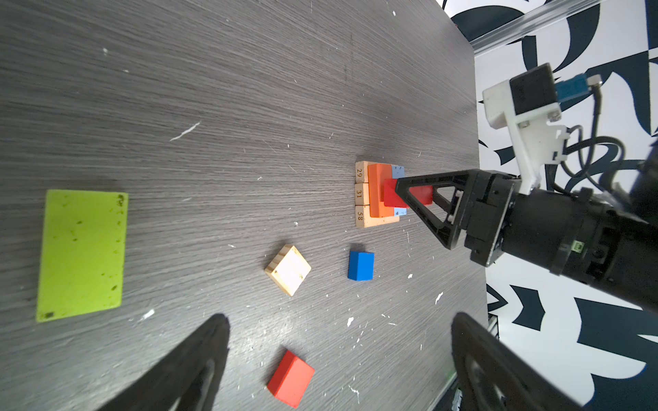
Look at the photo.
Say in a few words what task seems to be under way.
Stacking or picking up coloured blocks

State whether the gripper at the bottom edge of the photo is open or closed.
The gripper is open, with its two dark fingers spread wide apart.

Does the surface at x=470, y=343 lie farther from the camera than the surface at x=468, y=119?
no

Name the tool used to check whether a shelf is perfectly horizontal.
A spirit level

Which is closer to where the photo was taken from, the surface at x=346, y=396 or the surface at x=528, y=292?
the surface at x=346, y=396

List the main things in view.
Robot arm, coloured blocks, wooden blocks, lime green rectangle, grey tabletop, patterned black-and-white surface

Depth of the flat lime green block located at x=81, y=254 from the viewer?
about 12.1 centimeters

